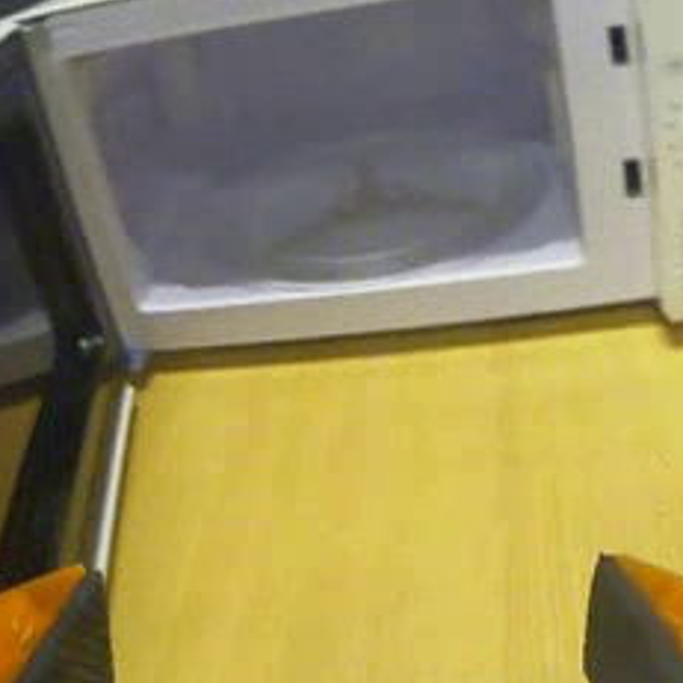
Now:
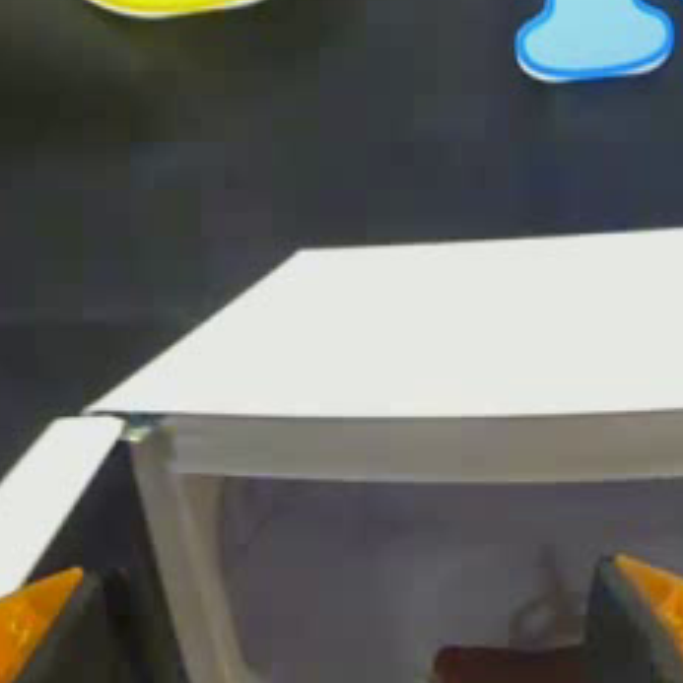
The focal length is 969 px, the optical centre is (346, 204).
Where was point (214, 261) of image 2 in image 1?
out of view
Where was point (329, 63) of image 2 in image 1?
out of view
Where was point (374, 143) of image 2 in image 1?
out of view
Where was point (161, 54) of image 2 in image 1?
out of view
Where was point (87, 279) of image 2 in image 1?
out of view
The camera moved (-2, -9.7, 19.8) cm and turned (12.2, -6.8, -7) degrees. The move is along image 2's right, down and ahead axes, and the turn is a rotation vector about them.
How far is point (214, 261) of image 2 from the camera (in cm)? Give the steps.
Same point in image 1: out of view, so can't triangulate
Depth ≈ 72.0 cm
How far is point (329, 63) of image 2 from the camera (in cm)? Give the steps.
Same point in image 1: out of view, so can't triangulate
Depth ≈ 69.1 cm
